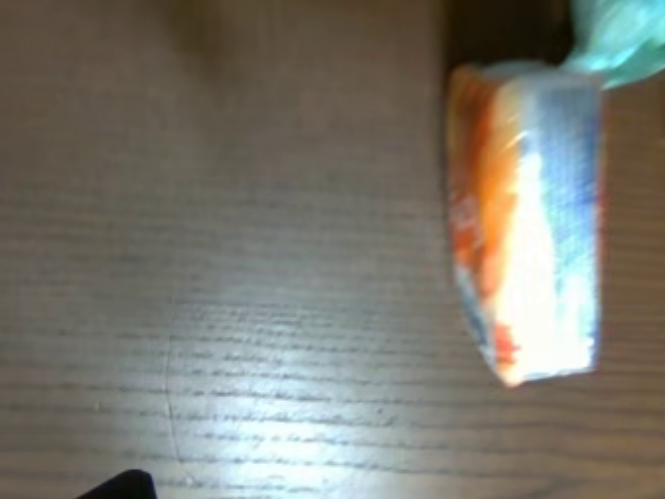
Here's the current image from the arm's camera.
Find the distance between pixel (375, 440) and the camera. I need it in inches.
8.4 inches

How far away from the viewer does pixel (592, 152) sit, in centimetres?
13.6 centimetres

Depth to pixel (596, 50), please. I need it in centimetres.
16.3 centimetres

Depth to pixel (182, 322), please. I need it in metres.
0.196 metres

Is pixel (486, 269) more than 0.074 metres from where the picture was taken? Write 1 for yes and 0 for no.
1

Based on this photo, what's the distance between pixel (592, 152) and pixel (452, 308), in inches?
3.1 inches

